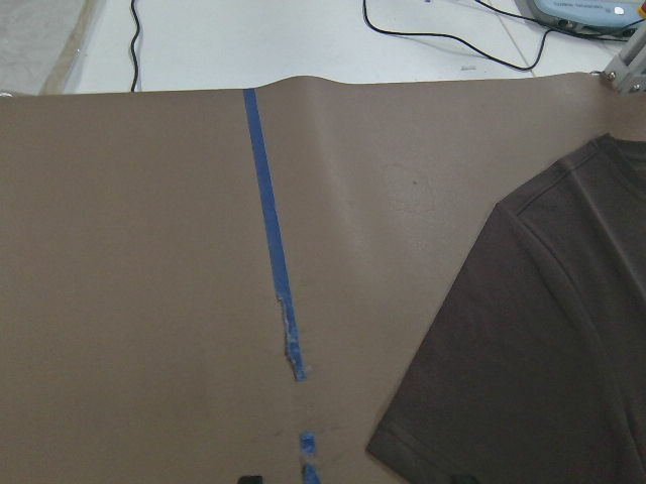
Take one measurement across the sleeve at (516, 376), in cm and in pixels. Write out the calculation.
Real size ≈ 12.1 cm
Edge pixels: (429, 330), (598, 419)
Apparent size = √((598 - 429)² + (419 - 330)²) = 191 px
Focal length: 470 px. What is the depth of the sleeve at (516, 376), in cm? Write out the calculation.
Depth = focal length · real size / apparent size = 470 · 12.1 / 191 = 29.8 cm
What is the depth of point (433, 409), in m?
0.29
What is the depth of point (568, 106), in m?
0.46
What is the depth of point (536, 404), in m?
0.30
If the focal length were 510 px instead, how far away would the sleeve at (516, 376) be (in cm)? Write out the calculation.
Depth = focal length · real size / apparent size = 510 · 12.1 / 191 = 32.3 cm
